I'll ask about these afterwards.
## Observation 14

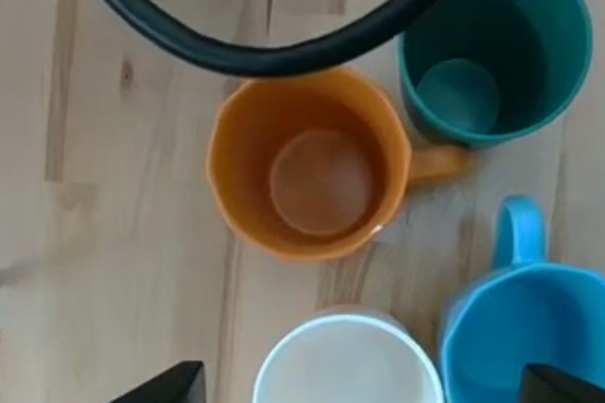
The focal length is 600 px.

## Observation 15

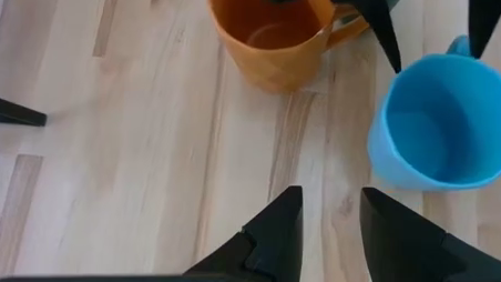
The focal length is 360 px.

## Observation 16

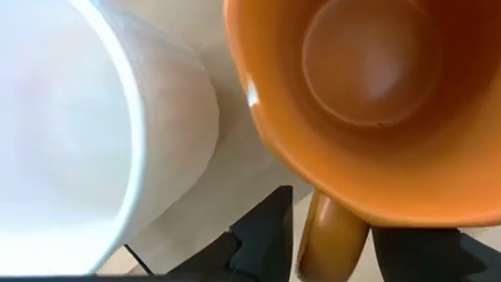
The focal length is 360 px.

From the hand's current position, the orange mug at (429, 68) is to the right.
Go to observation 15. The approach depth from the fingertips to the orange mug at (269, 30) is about 247 mm.
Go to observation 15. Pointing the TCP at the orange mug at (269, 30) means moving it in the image up.
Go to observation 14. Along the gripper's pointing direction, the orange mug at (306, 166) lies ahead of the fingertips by 252 mm.
